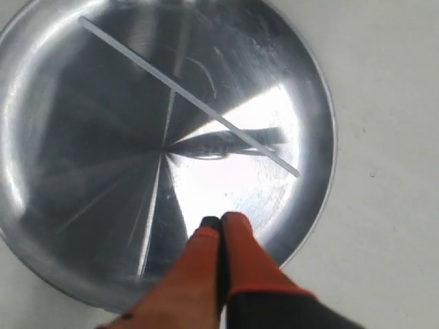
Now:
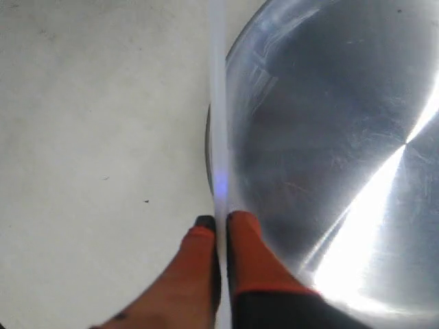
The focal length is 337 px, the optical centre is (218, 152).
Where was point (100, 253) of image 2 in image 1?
out of view
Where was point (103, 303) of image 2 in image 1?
out of view
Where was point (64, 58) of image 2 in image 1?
out of view
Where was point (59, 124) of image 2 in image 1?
out of view
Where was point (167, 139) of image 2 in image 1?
out of view
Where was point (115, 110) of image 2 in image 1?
out of view
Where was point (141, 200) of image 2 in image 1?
out of view
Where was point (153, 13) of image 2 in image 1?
out of view
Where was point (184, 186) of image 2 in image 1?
out of view
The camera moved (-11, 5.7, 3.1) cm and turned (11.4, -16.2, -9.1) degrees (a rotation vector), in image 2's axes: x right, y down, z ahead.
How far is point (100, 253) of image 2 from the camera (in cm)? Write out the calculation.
In image 1: out of view, so can't triangulate
Depth by eye ≈ 28.0 cm
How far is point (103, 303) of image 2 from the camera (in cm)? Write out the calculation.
In image 1: out of view, so can't triangulate
Depth by eye ≈ 27.7 cm
